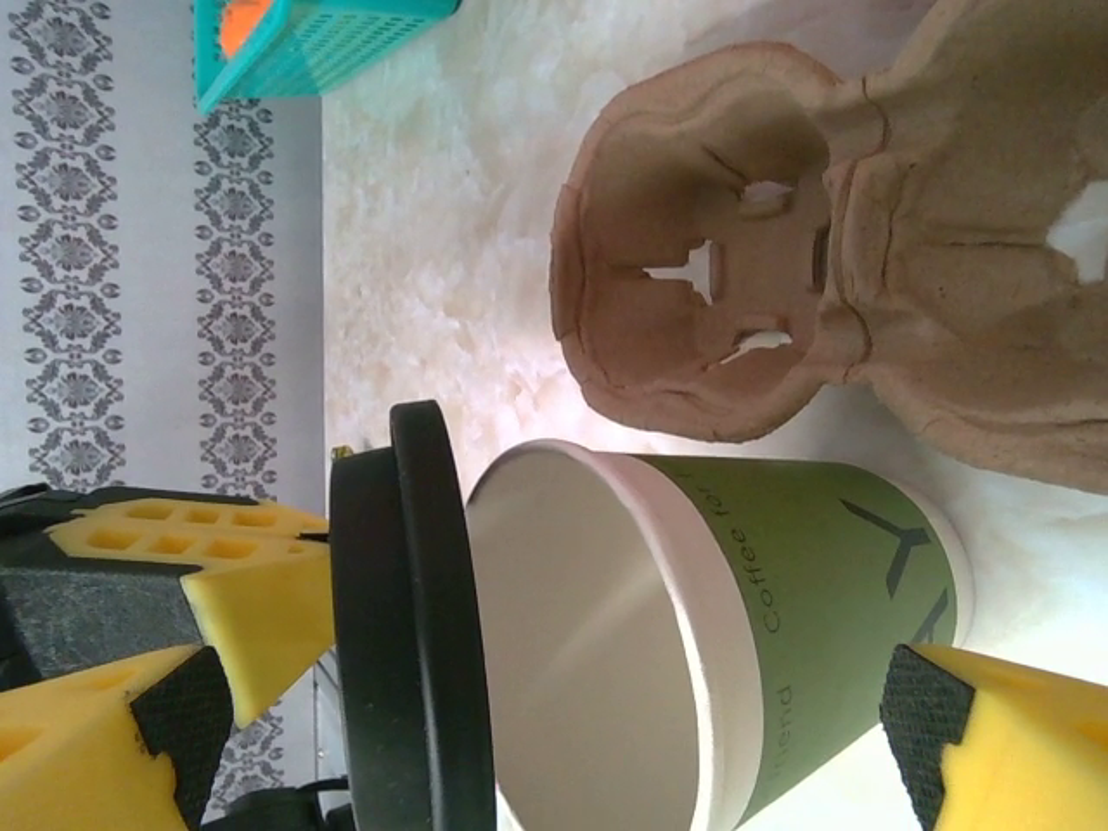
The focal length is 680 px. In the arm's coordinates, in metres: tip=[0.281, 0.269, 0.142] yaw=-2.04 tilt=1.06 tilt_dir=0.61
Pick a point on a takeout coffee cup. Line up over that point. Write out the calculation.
Takeout coffee cup: at (814, 606)
Where the gripper would land: (745, 631)
Error right in the image: about 0.000 m
Error up in the image: about 0.001 m
Image right, in the arm's axes = (cos(yaw), sin(yaw)) = (cos(-2.04), sin(-2.04)) = (-0.452, -0.892)
Image up, in the arm's axes = (-sin(yaw), cos(yaw)) = (0.892, -0.452)
Move = error right * image right + error up * image up = 0.000 * (-0.452, -0.892) + 0.001 * (0.892, -0.452) = (0.001, 0.000) m
New position = tip + move = (0.281, 0.269) + (0.001, 0.000) = (0.282, 0.269) m
Length of the move = sqrt(0.001^2 + 0.000^2) = 0.001 m
Lined up already (within 0.02 m)? 0.001 < 0.02, so yes
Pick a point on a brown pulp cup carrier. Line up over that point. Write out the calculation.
Brown pulp cup carrier: at (779, 260)
Where the gripper would land: (745, 631)
Error right in the image: about -0.064 m (as if seen from straight overhead; perspective puts the point's pixel right of the landing spot)
Error up in the image: about 0.083 m
Image right, in the arm's axes = (cos(yaw), sin(yaw)) = (cos(-2.04), sin(-2.04)) = (-0.452, -0.892)
Image up, in the arm's axes = (-sin(yaw), cos(yaw)) = (0.892, -0.452)
Move = error right * image right + error up * image up = -0.064 * (-0.452, -0.892) + 0.083 * (0.892, -0.452) = (0.103, 0.020) m
New position = tip + move = (0.281, 0.269) + (0.103, 0.020) = (0.384, 0.289) m
Length of the move = sqrt(0.103^2 + 0.020^2) = 0.105 m
Lined up already (within 0.02 m)? 0.105 >= 0.02, so no
